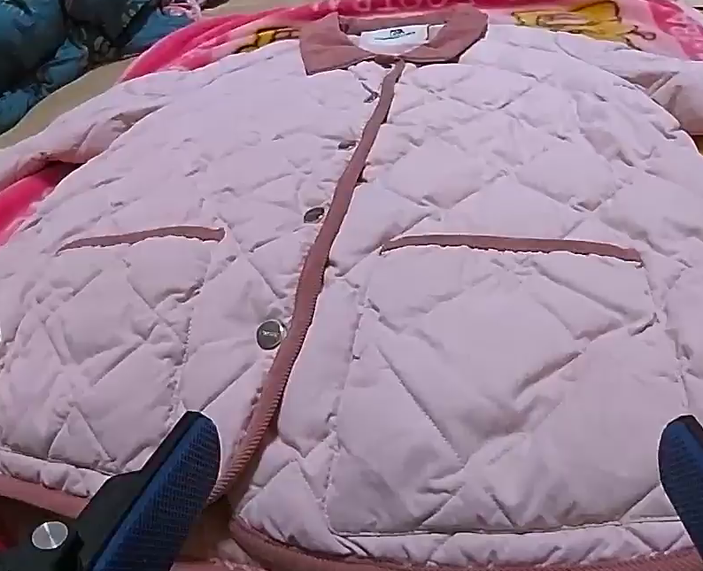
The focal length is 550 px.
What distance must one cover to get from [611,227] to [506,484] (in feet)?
0.578

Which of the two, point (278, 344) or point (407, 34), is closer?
point (278, 344)

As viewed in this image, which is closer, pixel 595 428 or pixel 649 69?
pixel 595 428

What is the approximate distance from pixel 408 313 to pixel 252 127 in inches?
12.05

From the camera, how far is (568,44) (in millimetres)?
522

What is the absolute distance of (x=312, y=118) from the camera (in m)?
0.480

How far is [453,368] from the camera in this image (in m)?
0.227

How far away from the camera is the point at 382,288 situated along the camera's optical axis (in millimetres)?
278

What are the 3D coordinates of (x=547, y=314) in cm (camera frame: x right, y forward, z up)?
(9.1, 24.1, -1.4)

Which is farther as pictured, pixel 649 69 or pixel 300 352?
pixel 649 69

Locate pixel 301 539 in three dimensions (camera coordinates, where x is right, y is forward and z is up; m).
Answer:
(-0.024, 0.206, -0.104)

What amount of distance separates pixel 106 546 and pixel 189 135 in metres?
0.477

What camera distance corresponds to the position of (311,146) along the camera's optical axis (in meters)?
0.430

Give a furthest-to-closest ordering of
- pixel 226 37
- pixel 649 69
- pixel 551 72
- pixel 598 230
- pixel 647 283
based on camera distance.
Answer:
pixel 226 37
pixel 551 72
pixel 649 69
pixel 598 230
pixel 647 283

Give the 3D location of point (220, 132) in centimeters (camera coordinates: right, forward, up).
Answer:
(-12.8, 49.5, 14.3)

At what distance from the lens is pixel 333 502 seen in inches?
8.26

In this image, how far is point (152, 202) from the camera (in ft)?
1.298

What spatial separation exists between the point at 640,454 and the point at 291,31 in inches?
31.69

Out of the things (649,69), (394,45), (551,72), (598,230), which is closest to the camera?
(598,230)

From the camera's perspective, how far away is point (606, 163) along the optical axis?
1.138 feet

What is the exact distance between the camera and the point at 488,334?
0.780 ft

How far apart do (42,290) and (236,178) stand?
16.7cm

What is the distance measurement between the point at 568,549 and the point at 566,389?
0.223 feet
